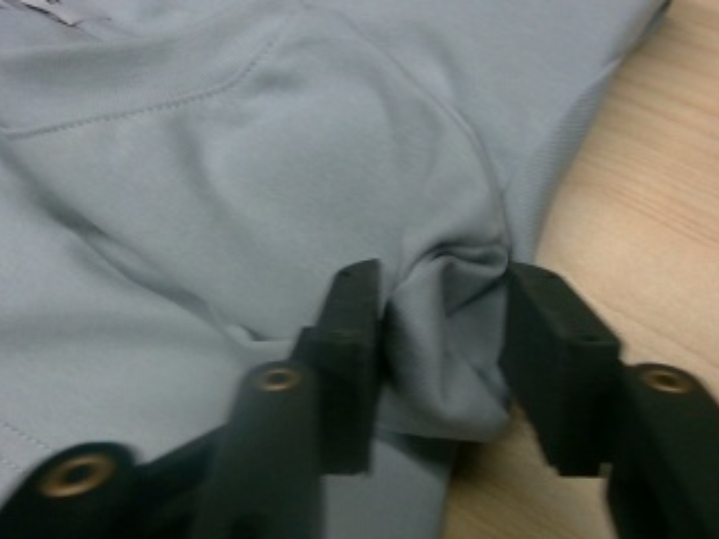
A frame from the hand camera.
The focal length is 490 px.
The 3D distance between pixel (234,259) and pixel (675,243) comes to 10.9 cm.
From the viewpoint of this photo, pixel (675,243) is 11.9 cm away.
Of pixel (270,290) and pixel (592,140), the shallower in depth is pixel (270,290).
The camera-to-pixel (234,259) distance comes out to 10.8 cm.
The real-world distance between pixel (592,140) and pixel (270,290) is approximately 9.5 cm.
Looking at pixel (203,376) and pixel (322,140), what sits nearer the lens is pixel (203,376).
